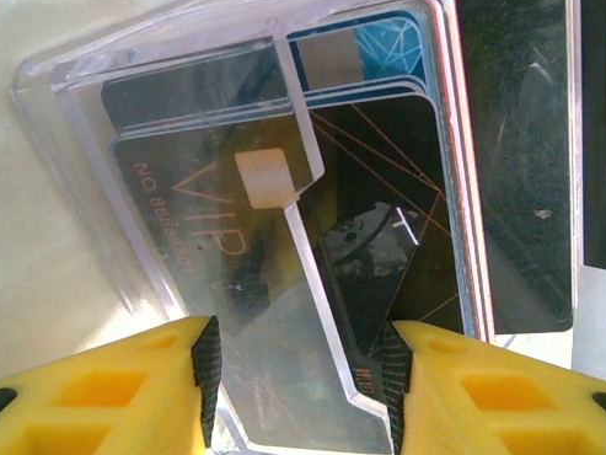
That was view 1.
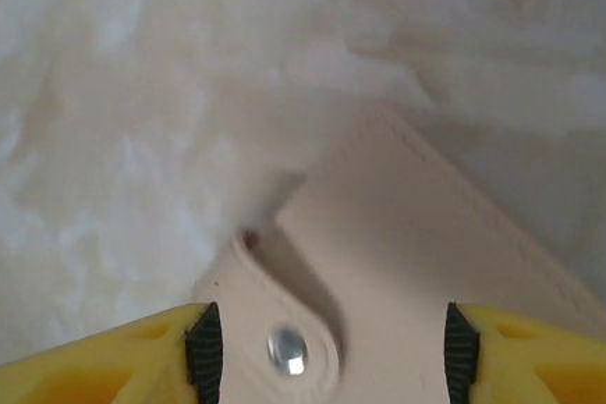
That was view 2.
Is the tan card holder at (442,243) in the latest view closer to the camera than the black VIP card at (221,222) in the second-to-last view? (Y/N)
N

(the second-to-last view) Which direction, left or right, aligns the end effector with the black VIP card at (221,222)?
left

